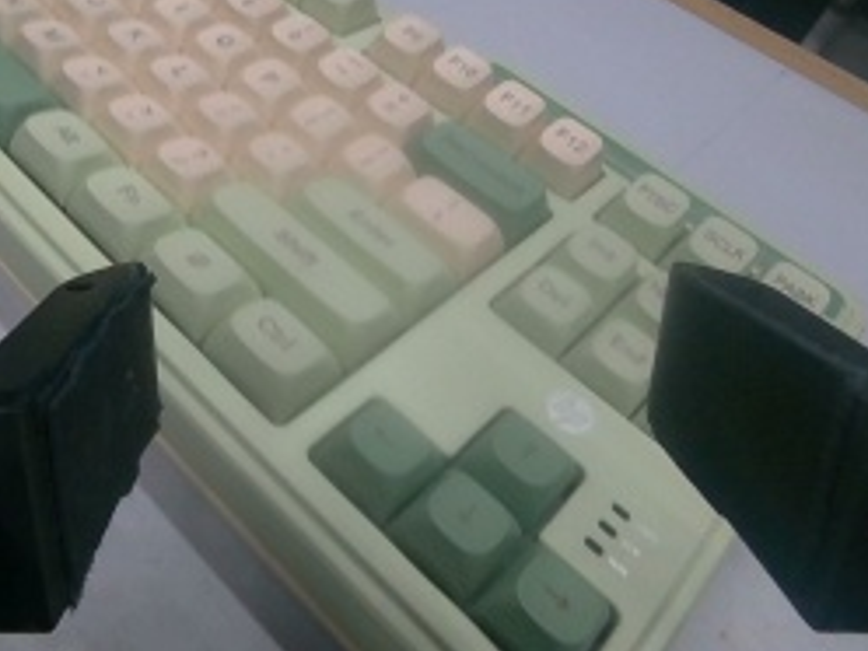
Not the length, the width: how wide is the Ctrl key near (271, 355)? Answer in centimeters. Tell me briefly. I'd estimate 2.2 cm.
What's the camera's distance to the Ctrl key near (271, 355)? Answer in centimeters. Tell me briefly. I'd estimate 14.3 cm.
